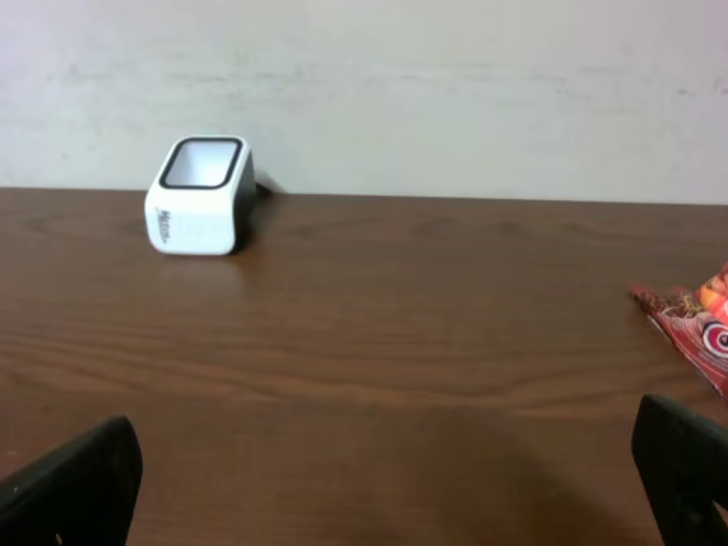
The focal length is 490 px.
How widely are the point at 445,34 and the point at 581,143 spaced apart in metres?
0.193

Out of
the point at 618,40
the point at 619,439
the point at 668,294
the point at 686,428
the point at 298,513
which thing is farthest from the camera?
the point at 618,40

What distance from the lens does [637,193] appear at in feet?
1.850

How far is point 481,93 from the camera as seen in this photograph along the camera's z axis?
1.722ft

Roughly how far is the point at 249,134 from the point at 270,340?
0.983 feet

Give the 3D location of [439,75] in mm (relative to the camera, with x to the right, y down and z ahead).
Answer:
(80, -211, 520)

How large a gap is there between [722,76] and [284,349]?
0.513m

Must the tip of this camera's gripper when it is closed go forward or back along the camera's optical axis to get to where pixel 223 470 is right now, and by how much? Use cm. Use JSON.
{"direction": "forward", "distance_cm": 18.9}

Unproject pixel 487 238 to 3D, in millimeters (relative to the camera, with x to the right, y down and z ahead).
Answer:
(131, -36, 518)

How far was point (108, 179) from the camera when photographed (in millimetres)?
634

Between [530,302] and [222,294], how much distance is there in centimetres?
26.8

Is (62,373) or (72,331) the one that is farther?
(72,331)

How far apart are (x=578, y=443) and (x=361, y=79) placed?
415mm

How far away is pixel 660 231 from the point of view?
526mm

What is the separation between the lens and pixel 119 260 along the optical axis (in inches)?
19.30

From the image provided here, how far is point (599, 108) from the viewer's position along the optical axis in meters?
0.520

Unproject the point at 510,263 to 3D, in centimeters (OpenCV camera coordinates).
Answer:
(14.2, -1.0, 47.5)

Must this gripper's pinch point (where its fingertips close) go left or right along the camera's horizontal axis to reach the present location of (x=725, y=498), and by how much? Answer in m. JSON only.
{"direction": "right", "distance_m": 0.049}

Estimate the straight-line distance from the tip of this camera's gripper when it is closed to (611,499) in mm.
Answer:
231

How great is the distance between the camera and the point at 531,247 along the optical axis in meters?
0.500

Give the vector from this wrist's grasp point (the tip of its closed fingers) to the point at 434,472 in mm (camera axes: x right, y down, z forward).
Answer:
(39, 80, 186)

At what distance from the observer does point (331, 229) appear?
540mm

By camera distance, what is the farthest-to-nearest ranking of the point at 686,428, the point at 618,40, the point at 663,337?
1. the point at 618,40
2. the point at 663,337
3. the point at 686,428

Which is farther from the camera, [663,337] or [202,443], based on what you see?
[663,337]

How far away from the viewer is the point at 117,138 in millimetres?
603

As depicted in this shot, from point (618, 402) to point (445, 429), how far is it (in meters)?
0.119

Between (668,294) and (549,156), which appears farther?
(549,156)
